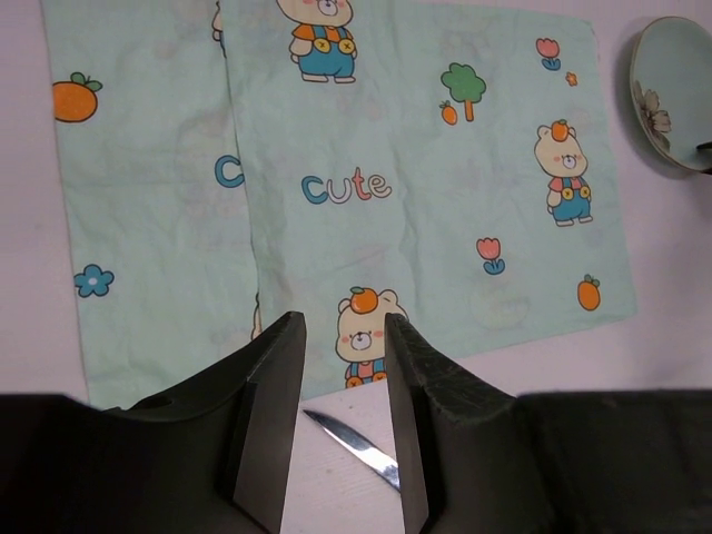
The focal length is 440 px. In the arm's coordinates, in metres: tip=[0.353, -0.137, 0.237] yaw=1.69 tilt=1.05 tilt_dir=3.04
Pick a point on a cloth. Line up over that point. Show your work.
Cloth: pixel (408, 130)
Where the gripper would land: (258, 325)
Gap right in the image: about 0.137 m
Gap up in the image: about 0.184 m
Image right, in the arm's axes = (cos(yaw), sin(yaw)) = (cos(1.69), sin(1.69)) = (-0.119, 0.993)
Image up, in the arm's axes = (-sin(yaw), cos(yaw)) = (-0.993, -0.119)
Move = gap right * image right + gap up * image up = 0.137 * (-0.119, 0.993) + 0.184 * (-0.993, -0.119) = (-0.199, 0.114) m
Target = tip + move = (0.353, -0.137) + (-0.199, 0.114) = (0.154, -0.023) m
Distance to move = sqrt((-0.199)^2 + 0.114^2) = 0.229 m
Lined up before moving (within 0.02 m)? 0.229 >= 0.02, so no
